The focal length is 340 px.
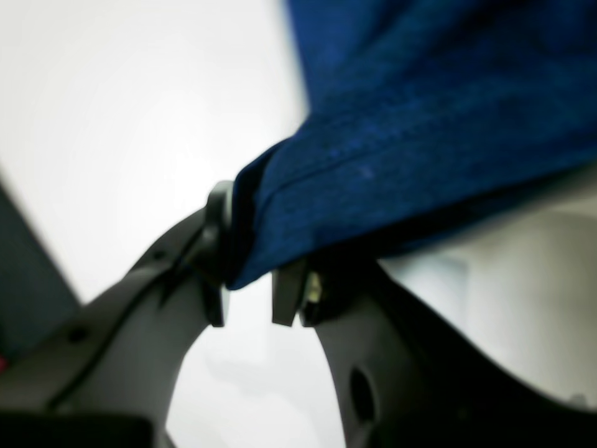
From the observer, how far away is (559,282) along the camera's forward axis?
122mm

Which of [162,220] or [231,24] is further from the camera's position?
[162,220]

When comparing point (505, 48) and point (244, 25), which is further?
point (244, 25)

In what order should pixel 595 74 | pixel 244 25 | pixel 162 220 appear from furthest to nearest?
pixel 162 220
pixel 244 25
pixel 595 74

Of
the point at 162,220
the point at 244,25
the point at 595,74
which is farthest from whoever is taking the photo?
the point at 162,220

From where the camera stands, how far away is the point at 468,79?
106 millimetres

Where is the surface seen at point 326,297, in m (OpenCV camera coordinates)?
(0.007, 0.020, 0.091)

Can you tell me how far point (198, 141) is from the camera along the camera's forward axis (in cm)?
16.1

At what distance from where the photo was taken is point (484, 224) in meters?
0.125

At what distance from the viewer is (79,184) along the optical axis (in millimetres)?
203

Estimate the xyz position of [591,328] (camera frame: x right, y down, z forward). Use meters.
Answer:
(0.098, 0.036, 0.122)

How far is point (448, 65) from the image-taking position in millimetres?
108

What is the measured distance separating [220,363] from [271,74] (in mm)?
158

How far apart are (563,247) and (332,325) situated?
85mm

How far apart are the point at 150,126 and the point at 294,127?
81 millimetres

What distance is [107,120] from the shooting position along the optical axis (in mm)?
180

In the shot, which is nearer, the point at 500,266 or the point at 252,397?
the point at 500,266

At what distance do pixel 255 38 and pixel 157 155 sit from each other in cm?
7.8

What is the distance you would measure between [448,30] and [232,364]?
0.605ft

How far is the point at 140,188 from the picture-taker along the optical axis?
18.4 cm

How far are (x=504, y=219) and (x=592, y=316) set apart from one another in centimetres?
4.3

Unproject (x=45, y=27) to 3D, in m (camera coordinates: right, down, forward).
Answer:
(-0.143, -0.111, 0.178)

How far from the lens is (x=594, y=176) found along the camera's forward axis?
10.9 cm
